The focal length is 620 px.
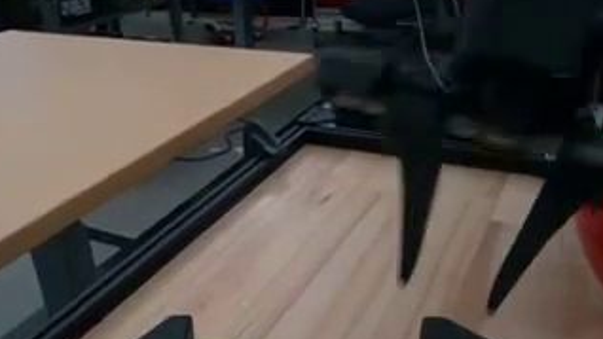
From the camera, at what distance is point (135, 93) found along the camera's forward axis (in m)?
0.88

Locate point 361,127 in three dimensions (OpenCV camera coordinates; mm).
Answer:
(75, -52, 810)

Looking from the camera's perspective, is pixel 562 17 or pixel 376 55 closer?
pixel 562 17

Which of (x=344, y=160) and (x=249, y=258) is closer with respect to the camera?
(x=249, y=258)

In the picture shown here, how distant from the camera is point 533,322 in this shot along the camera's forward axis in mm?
467

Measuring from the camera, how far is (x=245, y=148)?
740 mm

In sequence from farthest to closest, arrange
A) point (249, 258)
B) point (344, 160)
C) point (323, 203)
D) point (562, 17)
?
point (344, 160), point (323, 203), point (249, 258), point (562, 17)

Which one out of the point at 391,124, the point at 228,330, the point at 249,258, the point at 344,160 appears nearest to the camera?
the point at 391,124

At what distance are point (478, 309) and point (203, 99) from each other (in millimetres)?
504

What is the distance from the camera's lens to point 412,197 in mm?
295

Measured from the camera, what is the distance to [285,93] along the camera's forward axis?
3.107ft

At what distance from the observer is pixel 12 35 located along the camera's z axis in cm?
127.3

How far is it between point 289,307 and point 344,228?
0.448ft

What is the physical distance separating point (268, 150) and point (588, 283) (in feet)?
1.21

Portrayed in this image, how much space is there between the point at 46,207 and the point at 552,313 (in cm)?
45.9

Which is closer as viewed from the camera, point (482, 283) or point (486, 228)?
point (482, 283)

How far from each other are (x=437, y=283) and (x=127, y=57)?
752mm

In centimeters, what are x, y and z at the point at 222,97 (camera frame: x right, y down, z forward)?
(-10.9, -9.6, 85.0)

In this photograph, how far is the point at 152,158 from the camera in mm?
697

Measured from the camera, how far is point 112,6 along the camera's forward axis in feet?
11.83

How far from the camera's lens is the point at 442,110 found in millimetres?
295

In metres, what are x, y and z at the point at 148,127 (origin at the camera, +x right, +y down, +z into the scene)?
(-0.190, -0.051, 0.761)

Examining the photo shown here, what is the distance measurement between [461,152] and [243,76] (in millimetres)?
363
